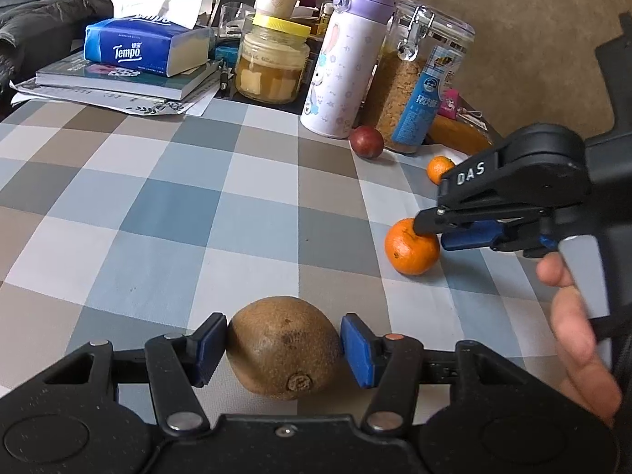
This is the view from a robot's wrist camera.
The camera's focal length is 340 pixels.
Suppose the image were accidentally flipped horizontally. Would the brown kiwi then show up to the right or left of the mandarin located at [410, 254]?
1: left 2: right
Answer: 2
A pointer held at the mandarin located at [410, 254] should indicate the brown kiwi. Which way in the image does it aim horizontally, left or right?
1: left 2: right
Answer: 1
